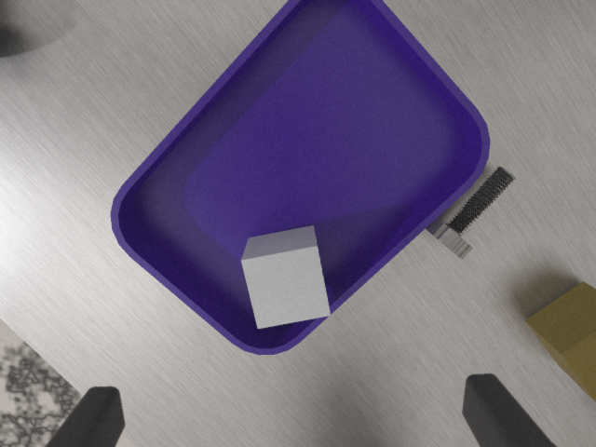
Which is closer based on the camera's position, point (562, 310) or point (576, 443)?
point (562, 310)

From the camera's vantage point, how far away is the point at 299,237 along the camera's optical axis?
6.34 inches

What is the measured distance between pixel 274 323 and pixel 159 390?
7.7cm

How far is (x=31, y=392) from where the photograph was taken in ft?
0.65

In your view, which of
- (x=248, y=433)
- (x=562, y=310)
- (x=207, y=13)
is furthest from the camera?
(x=248, y=433)

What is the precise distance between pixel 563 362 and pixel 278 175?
13.2cm

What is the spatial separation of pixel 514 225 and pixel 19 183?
19.6 centimetres

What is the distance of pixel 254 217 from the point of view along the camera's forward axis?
0.17 m

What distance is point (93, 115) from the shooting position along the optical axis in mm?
165

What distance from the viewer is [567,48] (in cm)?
16.0

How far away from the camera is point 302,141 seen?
0.17 metres

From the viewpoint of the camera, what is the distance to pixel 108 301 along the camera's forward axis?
0.18 metres

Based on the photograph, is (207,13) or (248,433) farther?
(248,433)

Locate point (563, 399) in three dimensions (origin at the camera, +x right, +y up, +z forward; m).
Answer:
(0.120, -0.080, 0.199)

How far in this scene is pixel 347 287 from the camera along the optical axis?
165 mm

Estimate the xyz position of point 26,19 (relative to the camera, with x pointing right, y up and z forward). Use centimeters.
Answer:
(-9.6, 7.2, 15.6)

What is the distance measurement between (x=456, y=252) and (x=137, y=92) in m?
0.13
